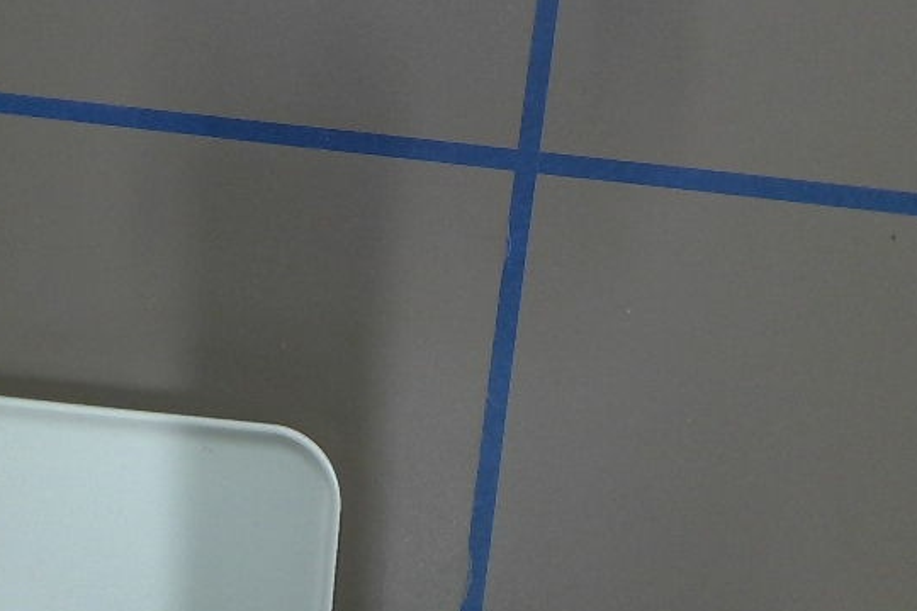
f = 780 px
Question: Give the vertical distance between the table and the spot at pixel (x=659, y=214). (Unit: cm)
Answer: 0.0 centimetres

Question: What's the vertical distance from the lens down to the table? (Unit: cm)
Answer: 36.3 centimetres

